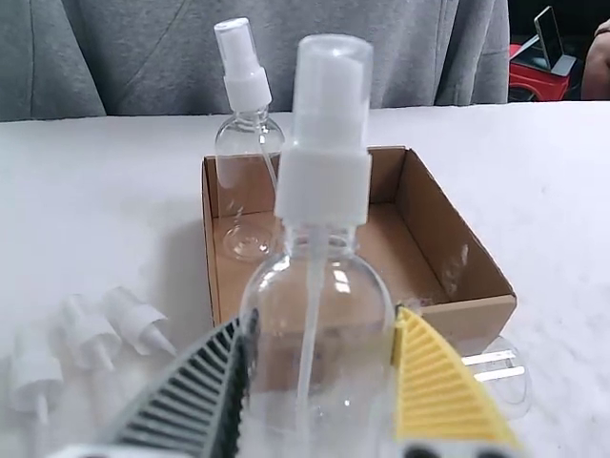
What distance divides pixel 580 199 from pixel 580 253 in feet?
0.292

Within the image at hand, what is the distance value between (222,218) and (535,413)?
0.892 feet

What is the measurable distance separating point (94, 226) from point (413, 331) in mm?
350

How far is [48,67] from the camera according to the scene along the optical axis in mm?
494

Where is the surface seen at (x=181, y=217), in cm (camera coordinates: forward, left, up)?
(39.9, 11.6, 1.3)

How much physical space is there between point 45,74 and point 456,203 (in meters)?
0.482

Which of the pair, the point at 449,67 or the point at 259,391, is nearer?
the point at 259,391

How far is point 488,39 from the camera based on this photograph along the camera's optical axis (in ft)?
1.787

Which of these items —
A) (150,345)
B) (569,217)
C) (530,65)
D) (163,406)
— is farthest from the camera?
(530,65)

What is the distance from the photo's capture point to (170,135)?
51.4 cm

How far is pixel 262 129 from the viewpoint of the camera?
0.281 metres

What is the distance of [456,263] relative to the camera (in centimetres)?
32.9

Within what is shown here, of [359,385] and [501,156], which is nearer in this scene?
[359,385]

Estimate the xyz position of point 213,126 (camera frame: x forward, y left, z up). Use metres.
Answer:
(0.537, 0.116, 0.130)

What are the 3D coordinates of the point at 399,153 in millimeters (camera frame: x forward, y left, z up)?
(388, -84, 70)

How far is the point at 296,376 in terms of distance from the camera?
0.106 meters

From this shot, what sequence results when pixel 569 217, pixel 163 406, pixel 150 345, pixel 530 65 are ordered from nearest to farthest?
pixel 163 406 < pixel 150 345 < pixel 569 217 < pixel 530 65

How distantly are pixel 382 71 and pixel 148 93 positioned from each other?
29.0 cm

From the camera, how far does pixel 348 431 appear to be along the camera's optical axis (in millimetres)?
112

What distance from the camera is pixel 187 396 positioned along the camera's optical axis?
8.8 centimetres

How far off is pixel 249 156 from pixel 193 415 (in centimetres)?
22.4

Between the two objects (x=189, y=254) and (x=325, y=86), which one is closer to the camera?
(x=325, y=86)

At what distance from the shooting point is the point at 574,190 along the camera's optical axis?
45.5cm
